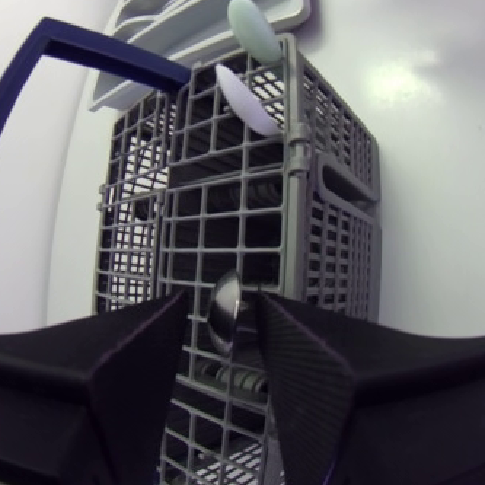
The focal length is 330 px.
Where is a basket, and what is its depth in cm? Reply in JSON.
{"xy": [337, 223], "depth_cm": 14.0}
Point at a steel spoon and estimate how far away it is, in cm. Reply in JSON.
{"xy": [227, 303], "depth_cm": 10.2}
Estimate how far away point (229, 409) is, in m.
0.111
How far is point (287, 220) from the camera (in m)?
0.111
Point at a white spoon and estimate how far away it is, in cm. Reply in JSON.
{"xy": [242, 92], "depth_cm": 10.8}
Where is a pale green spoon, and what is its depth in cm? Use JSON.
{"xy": [257, 26], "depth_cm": 11.8}
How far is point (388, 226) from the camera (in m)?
0.197
